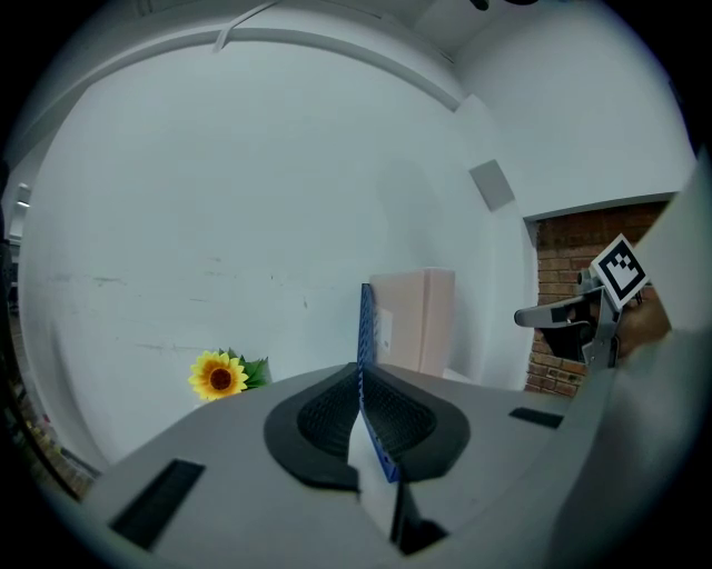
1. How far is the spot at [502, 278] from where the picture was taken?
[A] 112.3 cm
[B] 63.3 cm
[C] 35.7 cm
B
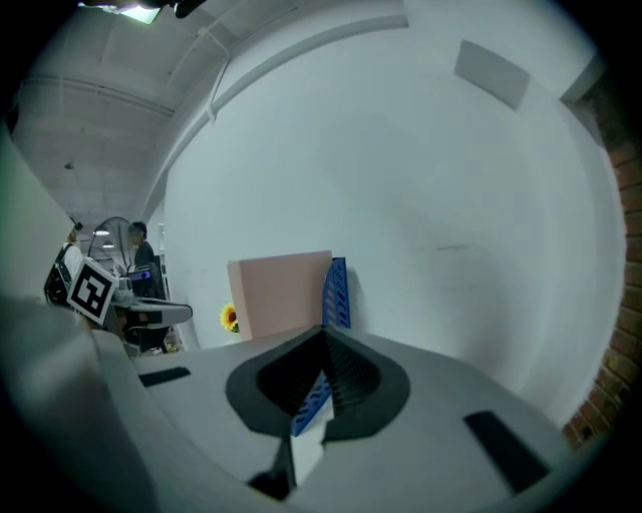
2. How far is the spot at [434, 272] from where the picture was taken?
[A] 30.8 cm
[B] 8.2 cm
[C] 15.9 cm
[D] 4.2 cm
A
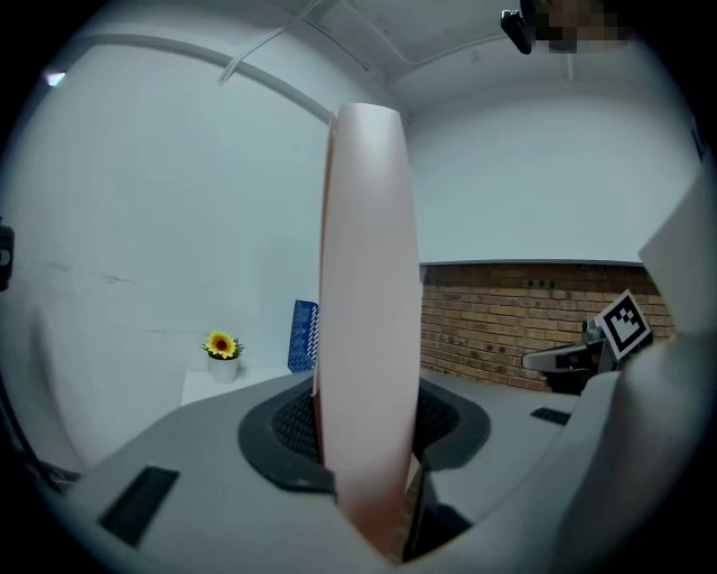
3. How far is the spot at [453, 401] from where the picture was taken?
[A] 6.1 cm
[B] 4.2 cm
A
